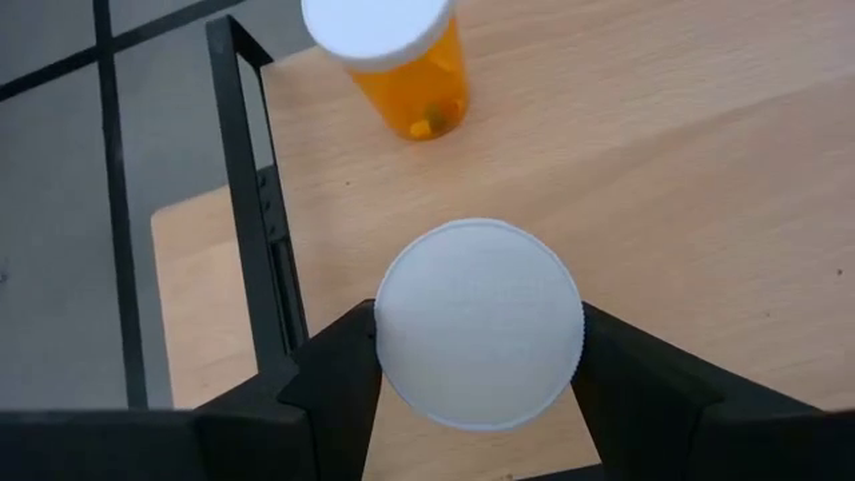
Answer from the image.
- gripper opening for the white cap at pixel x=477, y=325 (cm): 4.4
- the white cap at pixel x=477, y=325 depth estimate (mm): 90
